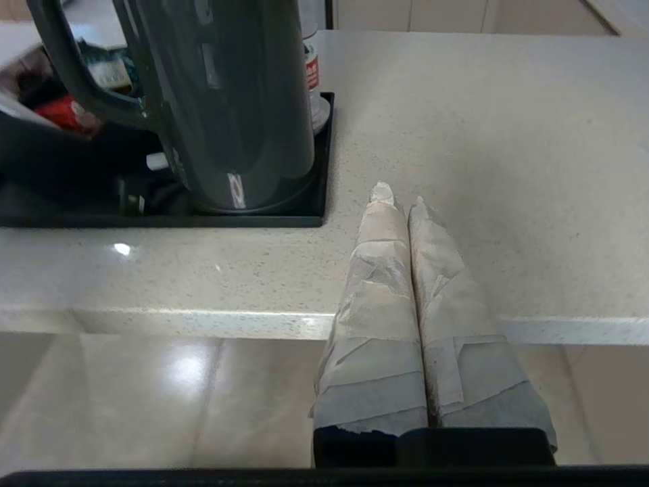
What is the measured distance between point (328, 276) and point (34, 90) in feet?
1.239

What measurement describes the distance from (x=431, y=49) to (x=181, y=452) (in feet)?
3.451

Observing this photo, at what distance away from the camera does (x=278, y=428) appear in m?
1.099

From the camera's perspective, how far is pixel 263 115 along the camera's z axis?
1.168 ft

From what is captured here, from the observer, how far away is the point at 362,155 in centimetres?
48.9

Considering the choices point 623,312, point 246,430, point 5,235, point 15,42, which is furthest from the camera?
point 246,430

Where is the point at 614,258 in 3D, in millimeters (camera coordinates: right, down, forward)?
(264, 13, 369)

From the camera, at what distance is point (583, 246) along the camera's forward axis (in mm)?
380

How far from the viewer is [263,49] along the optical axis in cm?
32.2

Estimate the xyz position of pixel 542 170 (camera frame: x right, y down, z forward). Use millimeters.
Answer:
(240, -80, 455)

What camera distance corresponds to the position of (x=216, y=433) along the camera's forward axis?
1110 mm

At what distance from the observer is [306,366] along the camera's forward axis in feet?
3.956

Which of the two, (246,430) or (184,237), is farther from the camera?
(246,430)

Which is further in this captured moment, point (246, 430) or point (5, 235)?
point (246, 430)

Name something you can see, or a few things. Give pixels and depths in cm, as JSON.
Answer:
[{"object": "tray", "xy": [137, 218], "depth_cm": 42.0}]

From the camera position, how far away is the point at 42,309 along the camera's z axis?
0.371m

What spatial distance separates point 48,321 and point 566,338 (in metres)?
0.436

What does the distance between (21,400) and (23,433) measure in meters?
0.095
